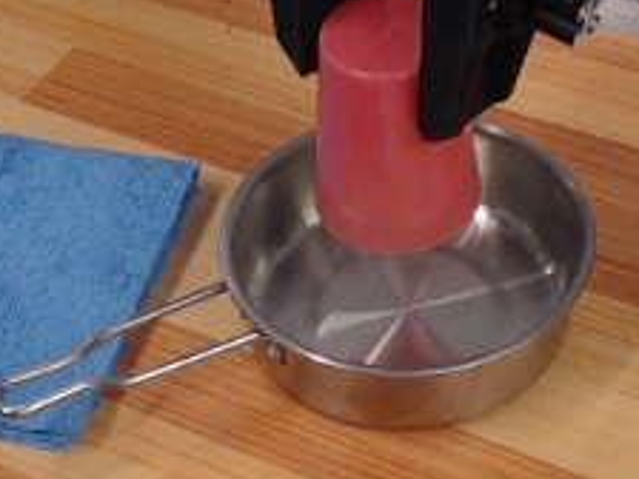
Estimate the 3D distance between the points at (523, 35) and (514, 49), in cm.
0.5
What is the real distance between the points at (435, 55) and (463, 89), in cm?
1.0
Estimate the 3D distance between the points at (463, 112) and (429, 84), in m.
0.010
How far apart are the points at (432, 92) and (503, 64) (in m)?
0.023
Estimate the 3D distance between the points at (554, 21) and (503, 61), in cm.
3.8
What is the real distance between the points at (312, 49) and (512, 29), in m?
0.061
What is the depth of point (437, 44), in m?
0.386
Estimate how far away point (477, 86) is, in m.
0.407
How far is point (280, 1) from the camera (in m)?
0.414
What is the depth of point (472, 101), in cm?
39.5
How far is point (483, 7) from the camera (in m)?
0.372
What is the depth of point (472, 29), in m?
0.376
